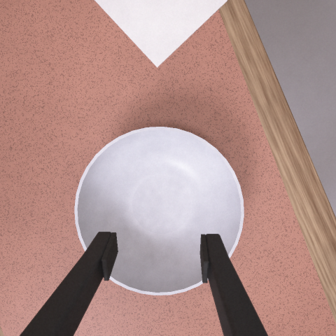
Checking: how far is the bowl seen at (x=159, y=206) from the point at (x=315, y=214)?
A. 124 millimeters
B. 183 millimeters
C. 271 millimeters
B
What depth does the camera see the point at (x=315, y=214) at?
A. 44 millimeters
B. 84 millimeters
C. 160 millimeters
D. 307 millimeters
D
Say the depth of the bowl seen at (x=159, y=206).
A. 84 millimeters
B. 161 millimeters
C. 308 millimeters
D. 588 millimeters
C
what depth is the point at (x=332, y=259) at
A. 308 millimeters
B. 175 millimeters
A
Check: the point at (x=63, y=7) nearer than 200 millimeters to camera?
A. Yes
B. No
B
